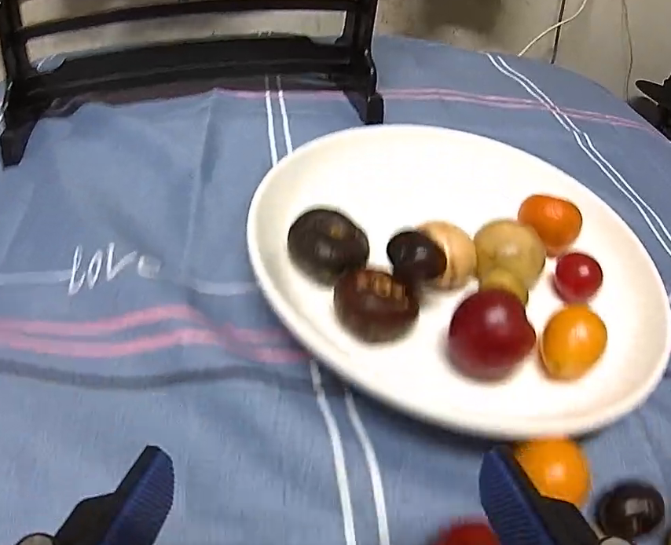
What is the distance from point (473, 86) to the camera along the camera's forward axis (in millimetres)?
517

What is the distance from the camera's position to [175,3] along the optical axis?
378 mm

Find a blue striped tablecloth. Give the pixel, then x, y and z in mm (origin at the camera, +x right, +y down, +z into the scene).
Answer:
(9, 391), at (-157, 53, 189)

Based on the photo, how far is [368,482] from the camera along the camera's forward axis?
180 mm

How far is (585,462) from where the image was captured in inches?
6.58

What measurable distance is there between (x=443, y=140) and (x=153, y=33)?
89.5 cm

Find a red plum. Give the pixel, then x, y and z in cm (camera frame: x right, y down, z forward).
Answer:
(490, 334), at (6.9, 2.6, 20.6)

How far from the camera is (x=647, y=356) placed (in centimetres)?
22.1

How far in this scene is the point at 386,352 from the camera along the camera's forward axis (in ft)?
0.758

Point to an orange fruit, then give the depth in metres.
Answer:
[573,340], 0.214 metres

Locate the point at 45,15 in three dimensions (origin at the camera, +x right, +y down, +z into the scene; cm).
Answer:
(-65.7, -61.9, 85.8)

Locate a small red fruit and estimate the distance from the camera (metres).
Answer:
(577, 276), 0.261 metres

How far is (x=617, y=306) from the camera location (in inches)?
10.58

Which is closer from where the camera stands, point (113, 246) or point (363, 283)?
point (363, 283)

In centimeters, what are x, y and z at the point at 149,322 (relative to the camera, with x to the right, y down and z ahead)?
(-9.1, 2.3, 22.4)

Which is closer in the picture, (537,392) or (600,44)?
(537,392)

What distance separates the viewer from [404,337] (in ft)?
0.789

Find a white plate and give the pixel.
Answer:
[449, 406]

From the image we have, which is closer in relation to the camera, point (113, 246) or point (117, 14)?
point (113, 246)

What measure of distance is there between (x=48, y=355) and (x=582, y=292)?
0.974 feet

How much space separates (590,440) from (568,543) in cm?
16.4

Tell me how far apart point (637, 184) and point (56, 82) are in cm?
57.2
